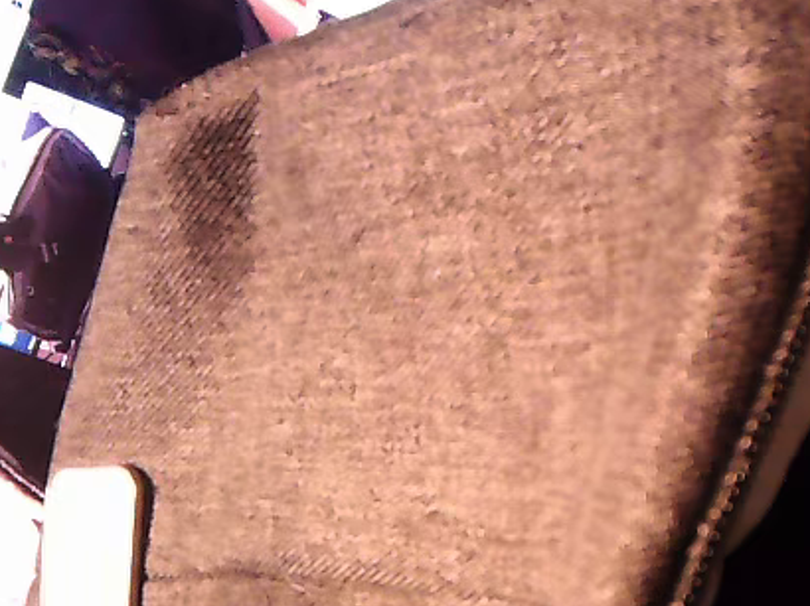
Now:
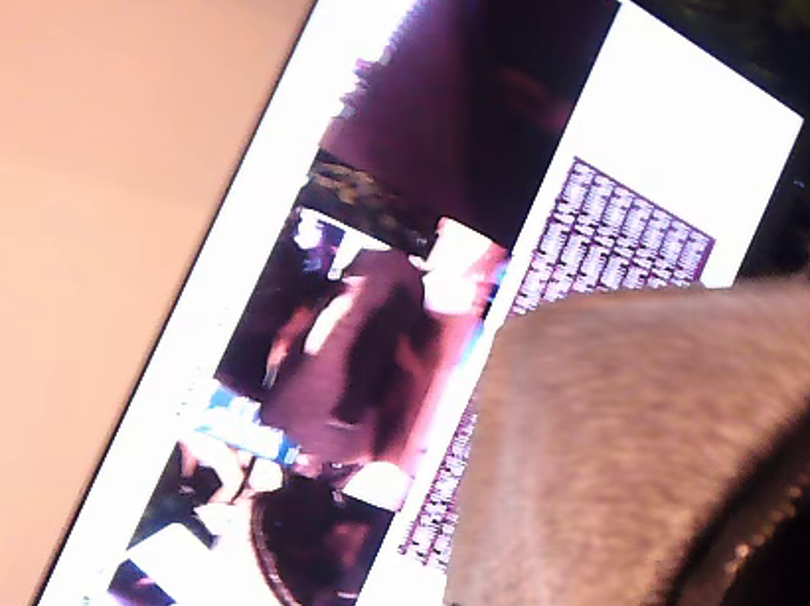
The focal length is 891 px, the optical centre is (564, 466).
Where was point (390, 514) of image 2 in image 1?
hidden
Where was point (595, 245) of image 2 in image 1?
hidden
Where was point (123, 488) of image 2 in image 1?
out of view
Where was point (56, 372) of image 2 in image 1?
out of view
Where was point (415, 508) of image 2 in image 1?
hidden
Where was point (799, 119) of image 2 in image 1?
out of view
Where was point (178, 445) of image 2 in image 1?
out of view
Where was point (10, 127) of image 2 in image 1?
out of view
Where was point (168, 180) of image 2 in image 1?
out of view
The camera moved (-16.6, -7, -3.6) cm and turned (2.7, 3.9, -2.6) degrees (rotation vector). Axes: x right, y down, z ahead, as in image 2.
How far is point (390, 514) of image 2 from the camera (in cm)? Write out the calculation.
Match in image 1: hidden, so can't triangulate
Depth by eye ≈ 54.0 cm
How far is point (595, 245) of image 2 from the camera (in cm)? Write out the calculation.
Match in image 1: hidden, so can't triangulate
Depth by eye ≈ 56.7 cm
